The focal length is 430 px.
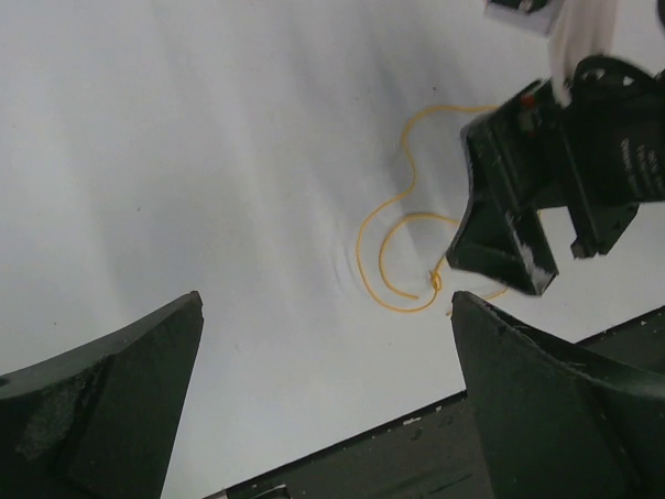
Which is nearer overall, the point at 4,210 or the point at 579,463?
the point at 579,463

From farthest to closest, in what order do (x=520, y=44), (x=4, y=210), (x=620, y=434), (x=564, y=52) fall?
1. (x=520, y=44)
2. (x=4, y=210)
3. (x=564, y=52)
4. (x=620, y=434)

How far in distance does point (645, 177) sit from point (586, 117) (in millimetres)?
40

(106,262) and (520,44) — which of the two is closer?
(106,262)

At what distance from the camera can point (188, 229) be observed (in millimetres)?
319

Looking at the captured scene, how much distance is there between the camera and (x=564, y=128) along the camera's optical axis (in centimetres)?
20.7

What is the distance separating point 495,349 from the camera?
110mm

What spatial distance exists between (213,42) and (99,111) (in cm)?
10.0

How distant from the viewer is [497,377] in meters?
0.11

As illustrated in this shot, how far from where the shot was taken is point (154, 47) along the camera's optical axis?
321 mm

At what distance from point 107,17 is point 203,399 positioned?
29.2 cm

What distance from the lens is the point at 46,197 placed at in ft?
0.99

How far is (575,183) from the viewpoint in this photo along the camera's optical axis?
214 mm

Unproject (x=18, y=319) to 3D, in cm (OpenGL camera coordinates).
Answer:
(-21.7, -4.9, -29.3)

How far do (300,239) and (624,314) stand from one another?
30.5cm

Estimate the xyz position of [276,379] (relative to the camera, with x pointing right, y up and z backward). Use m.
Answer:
(-0.042, -0.099, -0.326)

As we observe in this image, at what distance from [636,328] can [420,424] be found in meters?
0.22

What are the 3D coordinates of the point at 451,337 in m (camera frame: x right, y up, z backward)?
(0.099, -0.073, -0.356)

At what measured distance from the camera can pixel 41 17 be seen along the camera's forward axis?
307mm

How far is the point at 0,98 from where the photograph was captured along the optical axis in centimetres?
29.8

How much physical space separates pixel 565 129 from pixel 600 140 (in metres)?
0.02

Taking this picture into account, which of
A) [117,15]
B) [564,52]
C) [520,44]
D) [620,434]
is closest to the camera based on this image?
[620,434]
